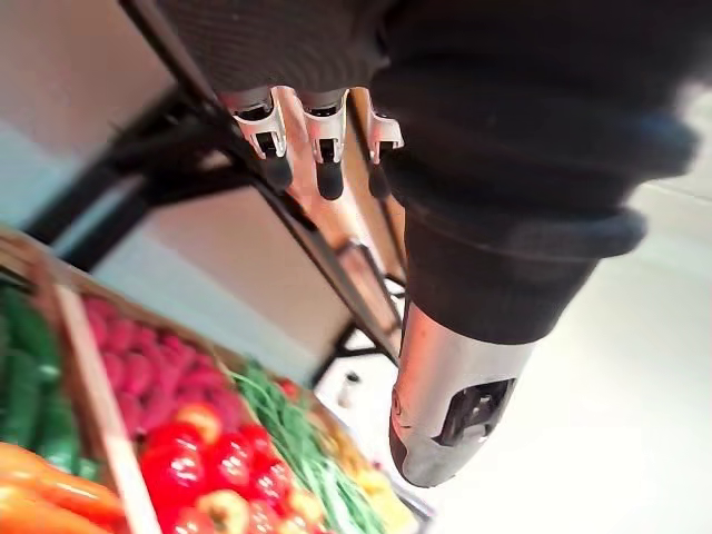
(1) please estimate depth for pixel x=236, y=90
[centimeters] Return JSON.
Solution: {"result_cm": 8.9}
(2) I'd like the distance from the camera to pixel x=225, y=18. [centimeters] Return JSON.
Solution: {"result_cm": 6.8}
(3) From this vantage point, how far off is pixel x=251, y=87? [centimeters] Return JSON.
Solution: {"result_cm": 8.6}
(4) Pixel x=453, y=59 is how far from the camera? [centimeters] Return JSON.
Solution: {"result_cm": 5.0}
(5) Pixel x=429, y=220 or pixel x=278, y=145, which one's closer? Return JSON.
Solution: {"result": "pixel x=429, y=220"}
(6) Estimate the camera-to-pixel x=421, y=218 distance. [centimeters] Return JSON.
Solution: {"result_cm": 6.7}
